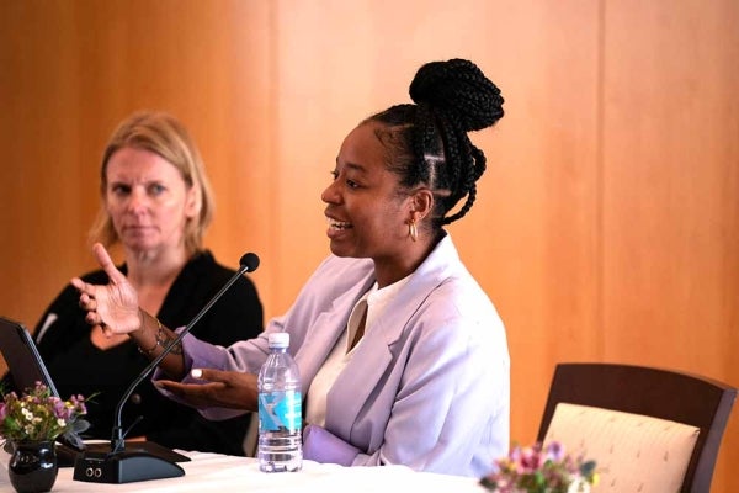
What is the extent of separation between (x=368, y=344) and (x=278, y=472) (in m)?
0.90

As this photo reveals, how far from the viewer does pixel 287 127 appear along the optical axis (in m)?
9.90

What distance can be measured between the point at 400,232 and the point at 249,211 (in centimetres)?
467

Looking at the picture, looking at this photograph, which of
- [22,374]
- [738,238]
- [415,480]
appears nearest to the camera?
[415,480]

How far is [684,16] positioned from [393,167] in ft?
12.6

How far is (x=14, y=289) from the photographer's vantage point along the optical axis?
404 inches

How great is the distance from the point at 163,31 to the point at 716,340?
2.74m

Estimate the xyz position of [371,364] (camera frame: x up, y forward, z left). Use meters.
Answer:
(-0.25, 5.13, 0.00)

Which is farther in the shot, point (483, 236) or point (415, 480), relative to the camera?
point (483, 236)

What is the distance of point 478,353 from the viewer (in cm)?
497

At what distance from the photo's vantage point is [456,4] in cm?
951

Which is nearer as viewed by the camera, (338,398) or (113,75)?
(338,398)

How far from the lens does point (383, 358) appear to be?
510 cm

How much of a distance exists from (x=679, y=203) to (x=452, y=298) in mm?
4003

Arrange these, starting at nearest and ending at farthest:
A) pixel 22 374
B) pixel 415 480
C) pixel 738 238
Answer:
pixel 415 480, pixel 22 374, pixel 738 238

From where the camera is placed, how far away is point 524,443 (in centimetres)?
929

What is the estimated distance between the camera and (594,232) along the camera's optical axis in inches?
362

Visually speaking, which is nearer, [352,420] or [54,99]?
[352,420]

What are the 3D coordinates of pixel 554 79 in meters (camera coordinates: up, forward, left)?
(0.64, 9.28, -0.71)

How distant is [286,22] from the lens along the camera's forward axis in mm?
9891

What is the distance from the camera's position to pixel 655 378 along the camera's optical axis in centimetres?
505

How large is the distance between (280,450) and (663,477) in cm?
78

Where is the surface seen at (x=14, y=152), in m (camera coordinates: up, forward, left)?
(0.40, 10.33, 1.51)
